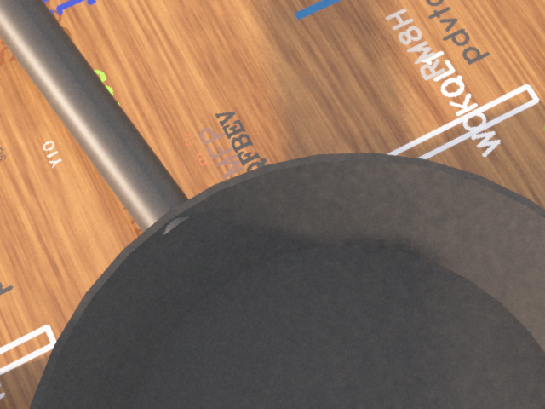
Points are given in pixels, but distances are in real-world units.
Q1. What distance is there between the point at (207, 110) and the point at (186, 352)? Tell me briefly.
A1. Roughly 4.3 inches.

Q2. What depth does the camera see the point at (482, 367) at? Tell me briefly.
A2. Roughly 12.0 inches from the viewpoint.

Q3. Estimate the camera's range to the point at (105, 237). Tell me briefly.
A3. That's 12.7 inches.

